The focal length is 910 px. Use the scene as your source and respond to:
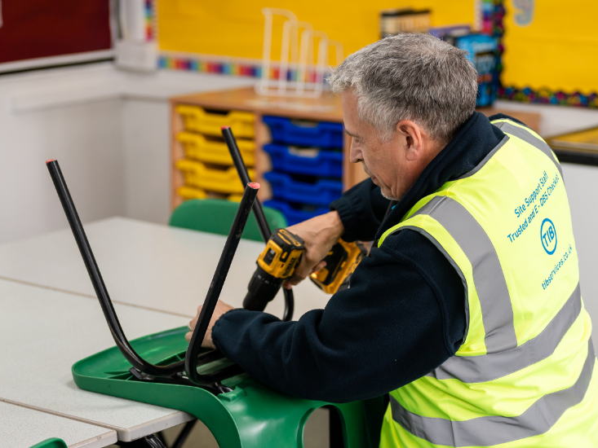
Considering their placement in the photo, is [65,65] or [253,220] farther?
[65,65]

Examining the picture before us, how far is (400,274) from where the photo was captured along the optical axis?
3.99 feet

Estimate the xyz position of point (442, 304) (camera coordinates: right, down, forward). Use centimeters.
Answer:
(19, 11, 120)

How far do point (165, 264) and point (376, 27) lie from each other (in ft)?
5.64

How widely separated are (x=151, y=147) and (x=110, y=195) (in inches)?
12.5

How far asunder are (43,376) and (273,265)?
1.44 ft

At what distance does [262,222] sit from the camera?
1743mm

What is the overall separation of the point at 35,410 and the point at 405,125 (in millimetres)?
735

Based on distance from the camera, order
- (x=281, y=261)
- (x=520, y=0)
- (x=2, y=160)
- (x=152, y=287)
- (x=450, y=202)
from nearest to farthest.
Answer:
(x=450, y=202) → (x=281, y=261) → (x=152, y=287) → (x=520, y=0) → (x=2, y=160)

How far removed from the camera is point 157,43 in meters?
4.25

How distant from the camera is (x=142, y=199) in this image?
449 cm

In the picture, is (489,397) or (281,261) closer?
(489,397)

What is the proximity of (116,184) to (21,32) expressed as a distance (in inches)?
34.6

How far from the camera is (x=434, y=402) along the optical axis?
1.35m

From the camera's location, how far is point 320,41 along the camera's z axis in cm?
376

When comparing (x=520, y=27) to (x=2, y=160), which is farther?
(x=2, y=160)

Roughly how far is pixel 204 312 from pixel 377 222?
0.54m

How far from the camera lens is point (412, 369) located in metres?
1.25

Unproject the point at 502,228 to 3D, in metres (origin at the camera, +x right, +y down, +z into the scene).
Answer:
(0.28, 0.01, 1.25)

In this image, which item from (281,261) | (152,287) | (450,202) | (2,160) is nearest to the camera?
(450,202)

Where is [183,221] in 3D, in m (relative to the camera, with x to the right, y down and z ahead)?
(-0.32, -0.01, 2.56)

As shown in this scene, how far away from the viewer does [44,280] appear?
2.13m

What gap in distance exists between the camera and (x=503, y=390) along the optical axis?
4.31 feet
